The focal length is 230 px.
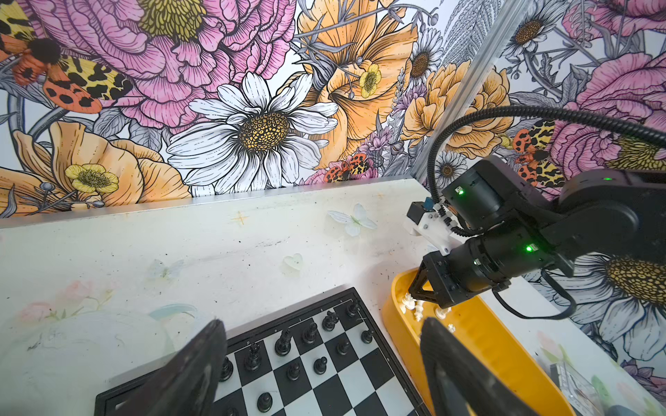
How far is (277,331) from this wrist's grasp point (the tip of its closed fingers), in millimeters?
249

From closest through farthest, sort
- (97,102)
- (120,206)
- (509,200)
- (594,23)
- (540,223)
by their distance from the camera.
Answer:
(540,223) → (509,200) → (97,102) → (120,206) → (594,23)

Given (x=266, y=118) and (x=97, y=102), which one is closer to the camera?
(x=97, y=102)

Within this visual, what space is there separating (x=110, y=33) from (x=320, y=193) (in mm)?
433

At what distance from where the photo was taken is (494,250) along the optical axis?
10.68 inches

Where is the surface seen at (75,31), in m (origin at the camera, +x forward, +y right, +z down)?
(0.280, -0.299, -0.190)

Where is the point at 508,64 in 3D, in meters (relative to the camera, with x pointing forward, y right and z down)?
(0.595, 0.470, -0.323)

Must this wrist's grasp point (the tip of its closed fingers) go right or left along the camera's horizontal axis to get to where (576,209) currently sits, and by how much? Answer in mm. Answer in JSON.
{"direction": "right", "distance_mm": 225}

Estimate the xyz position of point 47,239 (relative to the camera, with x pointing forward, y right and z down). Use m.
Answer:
(0.339, -0.402, 0.054)

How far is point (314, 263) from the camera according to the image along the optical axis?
43.0 cm

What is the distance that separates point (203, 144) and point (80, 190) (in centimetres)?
20.3

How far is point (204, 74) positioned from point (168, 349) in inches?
14.28

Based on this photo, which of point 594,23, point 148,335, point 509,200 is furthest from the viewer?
point 594,23

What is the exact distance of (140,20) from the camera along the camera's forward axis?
11.82 inches

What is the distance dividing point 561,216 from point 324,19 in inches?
16.45

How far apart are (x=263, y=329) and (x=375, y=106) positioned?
19.83 inches

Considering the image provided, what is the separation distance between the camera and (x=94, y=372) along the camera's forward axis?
25.1cm

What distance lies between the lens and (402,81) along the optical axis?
1.851ft

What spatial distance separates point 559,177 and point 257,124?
0.69 m

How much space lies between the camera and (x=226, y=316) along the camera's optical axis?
0.33 metres

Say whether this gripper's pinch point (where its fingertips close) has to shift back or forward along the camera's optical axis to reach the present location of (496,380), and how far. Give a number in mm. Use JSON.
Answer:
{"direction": "back", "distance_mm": 29}

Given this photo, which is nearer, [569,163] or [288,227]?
[288,227]

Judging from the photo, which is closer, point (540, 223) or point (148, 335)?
point (540, 223)

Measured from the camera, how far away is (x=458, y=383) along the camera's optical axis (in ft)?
0.25

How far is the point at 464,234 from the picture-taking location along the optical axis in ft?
1.06

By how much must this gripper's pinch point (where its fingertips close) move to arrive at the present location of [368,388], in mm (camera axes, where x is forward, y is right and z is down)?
(194, 55, 166)

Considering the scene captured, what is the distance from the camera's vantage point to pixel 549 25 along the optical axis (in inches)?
20.56
